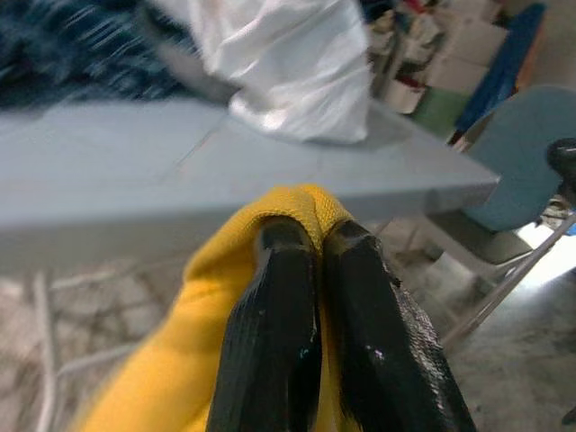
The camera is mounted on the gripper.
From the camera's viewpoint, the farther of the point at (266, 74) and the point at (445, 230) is the point at (445, 230).
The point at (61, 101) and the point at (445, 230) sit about 991 millimetres from each other.
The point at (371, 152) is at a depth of 455 millimetres.
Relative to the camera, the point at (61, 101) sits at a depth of 308 millimetres.
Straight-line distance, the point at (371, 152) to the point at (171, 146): 246 millimetres.
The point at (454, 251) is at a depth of 1019 millimetres.
